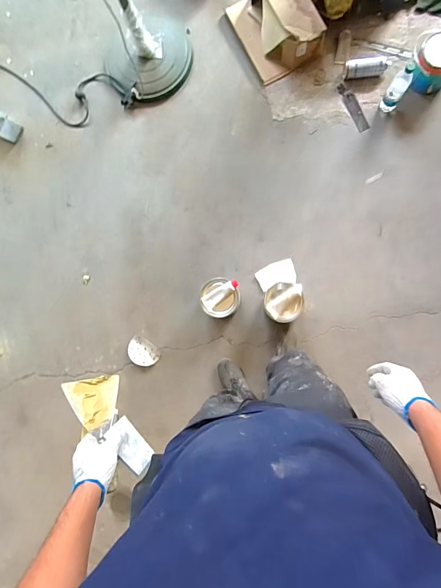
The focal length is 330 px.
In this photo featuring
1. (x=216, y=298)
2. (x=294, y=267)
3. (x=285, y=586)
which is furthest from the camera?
(x=294, y=267)

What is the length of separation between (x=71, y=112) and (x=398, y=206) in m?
1.649

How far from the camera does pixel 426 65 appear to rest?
4.559 ft

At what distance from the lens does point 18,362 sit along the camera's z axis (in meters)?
1.521

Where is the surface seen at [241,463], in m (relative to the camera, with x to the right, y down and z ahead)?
(0.020, 0.160, 0.310)

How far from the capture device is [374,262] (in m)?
1.366

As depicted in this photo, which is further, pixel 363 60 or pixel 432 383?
pixel 363 60

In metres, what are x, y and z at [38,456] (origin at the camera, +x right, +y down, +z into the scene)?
(-0.853, 0.763, 1.537)

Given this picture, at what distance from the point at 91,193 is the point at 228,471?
1630 mm

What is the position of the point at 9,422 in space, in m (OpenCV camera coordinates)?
(-0.978, 0.596, 1.520)

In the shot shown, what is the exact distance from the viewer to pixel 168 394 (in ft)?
4.724

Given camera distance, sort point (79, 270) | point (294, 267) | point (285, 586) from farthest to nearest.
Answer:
point (79, 270)
point (294, 267)
point (285, 586)

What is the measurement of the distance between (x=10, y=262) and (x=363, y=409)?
1719 mm

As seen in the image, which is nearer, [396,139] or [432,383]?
[432,383]

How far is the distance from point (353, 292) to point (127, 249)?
1.015m

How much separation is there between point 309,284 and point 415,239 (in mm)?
473

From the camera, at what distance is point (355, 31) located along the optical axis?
5.220 feet

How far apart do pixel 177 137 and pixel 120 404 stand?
4.124ft

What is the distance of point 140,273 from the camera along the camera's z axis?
4.934ft

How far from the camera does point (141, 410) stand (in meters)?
1.434

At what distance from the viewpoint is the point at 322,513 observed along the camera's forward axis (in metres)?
0.235

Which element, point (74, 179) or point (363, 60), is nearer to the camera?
point (363, 60)

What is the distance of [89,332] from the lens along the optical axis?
149.5 centimetres
